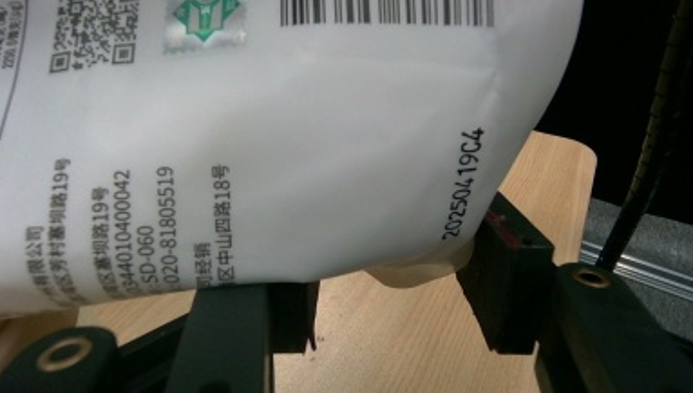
Question: From this vantage point, how far off is the surface at (444, 198) (cm)?
Answer: Approx. 6.3 centimeters.

Question: Please tell me the depth of the surface at (337, 270) as seen from the camera. Measure in cm.
Answer: Approx. 6.6 centimeters.

Question: Of the surface at (527, 200) and the surface at (467, 325), which has the smaller depth?
Answer: The surface at (467, 325).

Question: How far is the surface at (527, 151) from me, looking through this camera (cm)?
Answer: Approx. 31.3 centimeters.

Question: What is the Euclidean distance between the surface at (527, 151) and the surface at (444, 198) (cm)?
Answer: Approx. 28.4 centimeters.

Question: Range to the surface at (169, 29) (cm)?
Answer: Approx. 5.6 centimeters.

Question: Compute the depth of the surface at (655, 227) in camera coordinates. Measure in cm.
Answer: Approx. 105.7 centimeters.

